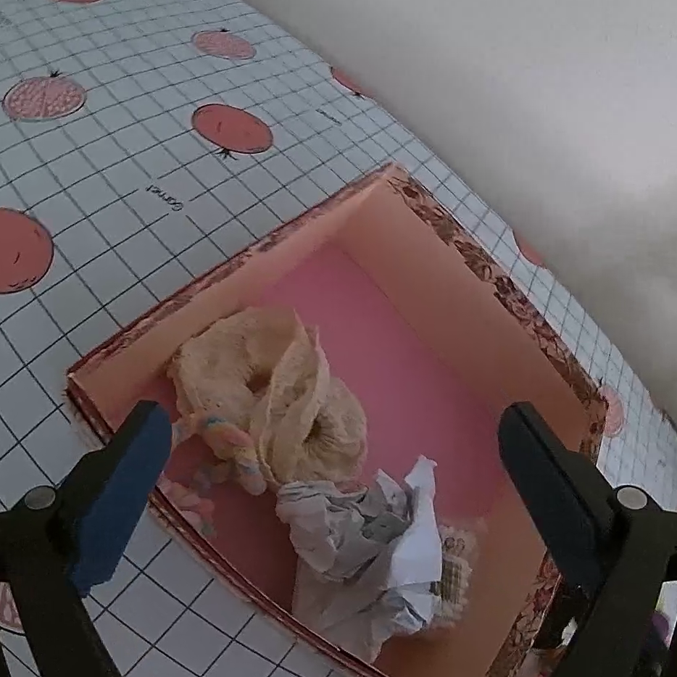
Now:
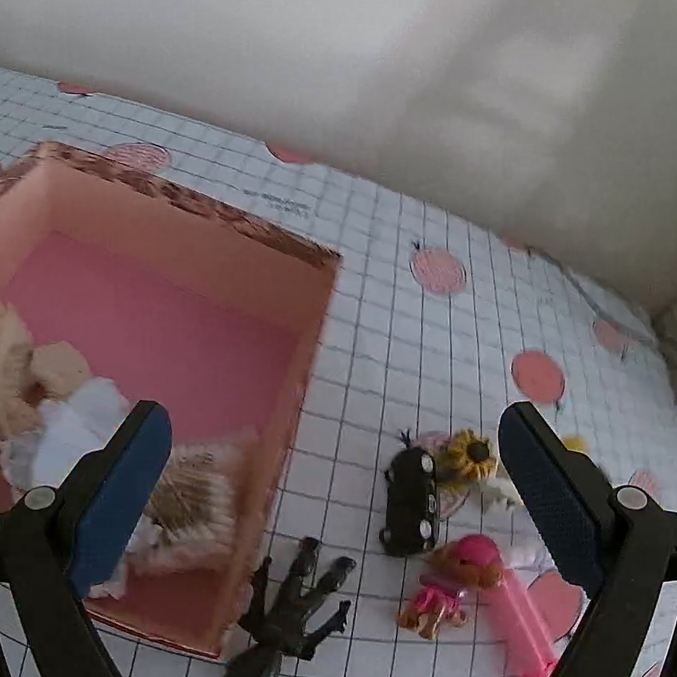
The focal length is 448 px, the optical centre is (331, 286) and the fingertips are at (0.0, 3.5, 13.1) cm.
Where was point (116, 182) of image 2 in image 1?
[451, 246]
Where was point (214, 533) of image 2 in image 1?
[453, 611]
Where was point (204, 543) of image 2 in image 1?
[442, 619]
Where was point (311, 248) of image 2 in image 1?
[591, 388]
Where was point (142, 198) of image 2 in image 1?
[468, 274]
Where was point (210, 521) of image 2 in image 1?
[454, 601]
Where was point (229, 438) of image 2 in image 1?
[469, 524]
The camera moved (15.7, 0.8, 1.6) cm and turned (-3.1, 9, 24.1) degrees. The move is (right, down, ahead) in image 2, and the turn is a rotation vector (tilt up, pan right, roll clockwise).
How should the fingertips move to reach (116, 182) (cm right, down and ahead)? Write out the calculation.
Same point in image 1: (451, 246)
Lens distortion: too large to triangulate
Depth by eye ≈ 26.7 cm
Right of the camera ≈ -14.3 cm
Down from the camera ≈ -6.9 cm
Offset = (right, down, depth) − fingertips = (-14.3, -6.9, 26.7) − (0.0, 3.5, 13.1) = (-14.3, -10.4, 13.6) cm
Between the fingers? no
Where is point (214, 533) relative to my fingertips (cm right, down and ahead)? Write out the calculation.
Same point in image 1: (453, 611)
Lens distortion: too large to triangulate
Depth by eye ≈ 19.5 cm
Right of the camera ≈ -5.8 cm
Down from the camera ≈ 12.4 cm
Offset = (right, down, depth) − fingertips = (-5.8, 12.4, 19.5) − (0.0, 3.5, 13.1) = (-5.8, 8.9, 6.4) cm
Between the fingers? no
